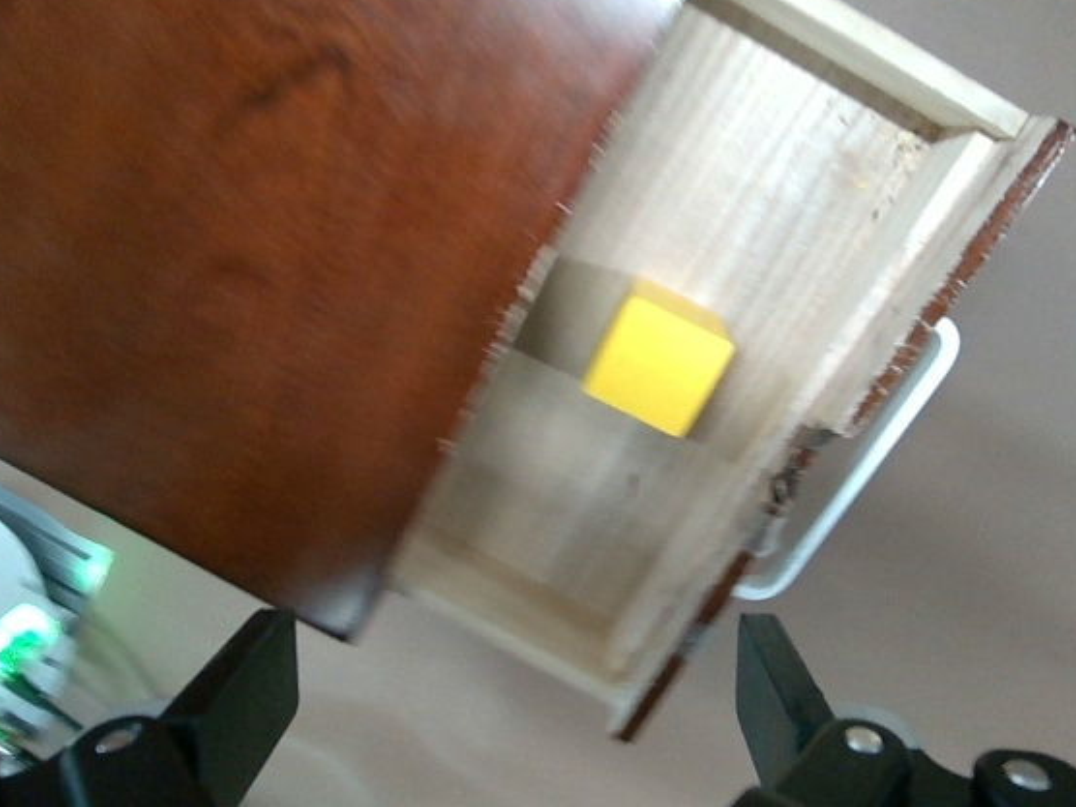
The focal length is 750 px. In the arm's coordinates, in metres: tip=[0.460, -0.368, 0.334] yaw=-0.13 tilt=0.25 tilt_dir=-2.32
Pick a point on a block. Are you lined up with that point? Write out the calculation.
Block: pixel (664, 353)
Going straight down, the gripper lands at: (599, 379)
Offset right in the picture ≈ 0.029 m
Offset up in the picture ≈ 0.013 m
Picture right, in the arm's axes = (cos(yaw), sin(yaw)) = (cos(-0.13), sin(-0.13)) = (0.992, -0.130)
Picture up, in the arm's axes = (-sin(yaw), cos(yaw)) = (0.130, 0.992)
Move = offset right × picture right + offset up × picture up = 0.029 × (0.992, -0.130) + 0.013 × (0.130, 0.992) = (0.030, 0.009) m
Goal = tip + move = (0.460, -0.368) + (0.030, 0.009) = (0.490, -0.359) m
Distance to move = √(0.030² + 0.009²) = 0.031 m
Lined up (within 0.02 m)? 0.031 ≥ 0.02, so no
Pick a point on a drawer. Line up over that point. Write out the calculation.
Drawer: pixel (806, 177)
Going straight down, the gripper lands at: (599, 379)
Offset right in the picture ≈ 0.090 m
Offset up in the picture ≈ 0.081 m
Picture right, in the arm's axes = (cos(yaw), sin(yaw)) = (cos(-0.13), sin(-0.13)) = (0.992, -0.130)
Picture up, in the arm's axes = (-sin(yaw), cos(yaw)) = (0.130, 0.992)
Move = offset right × picture right + offset up × picture up = 0.090 × (0.992, -0.130) + 0.081 × (0.130, 0.992) = (0.100, 0.069) m
Goal = tip + move = (0.460, -0.368) + (0.100, 0.069) = (0.560, -0.299) m
Distance to move = √(0.100² + 0.069²) = 0.121 m
Lined up before the move (within 0.02 m)? 0.121 ≥ 0.02, so no
